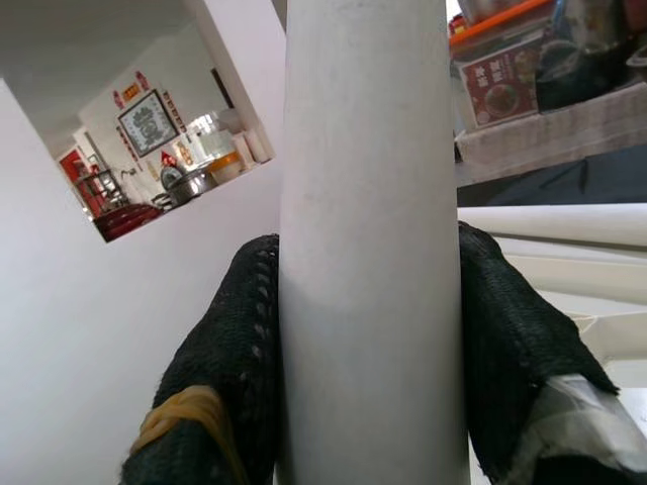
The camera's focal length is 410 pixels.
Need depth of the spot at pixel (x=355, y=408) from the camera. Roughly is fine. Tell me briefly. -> The spot at pixel (x=355, y=408) sits 65 millimeters from the camera.
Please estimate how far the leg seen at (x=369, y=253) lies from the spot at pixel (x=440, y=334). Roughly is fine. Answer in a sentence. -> From the leg seen at (x=369, y=253) to the spot at pixel (x=440, y=334) it is 18 millimeters.
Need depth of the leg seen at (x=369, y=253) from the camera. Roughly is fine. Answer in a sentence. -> The distance from the camera to the leg seen at (x=369, y=253) comes out to 67 millimeters.
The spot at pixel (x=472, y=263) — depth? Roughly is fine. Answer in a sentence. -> The distance from the camera to the spot at pixel (x=472, y=263) comes out to 68 millimeters.
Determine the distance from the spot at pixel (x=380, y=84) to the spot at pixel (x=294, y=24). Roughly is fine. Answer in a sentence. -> The spot at pixel (x=294, y=24) lies at a distance from the spot at pixel (x=380, y=84) of about 19 millimeters.
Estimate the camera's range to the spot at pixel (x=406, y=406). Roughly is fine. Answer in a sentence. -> In camera coordinates, the spot at pixel (x=406, y=406) has a depth of 64 millimeters.
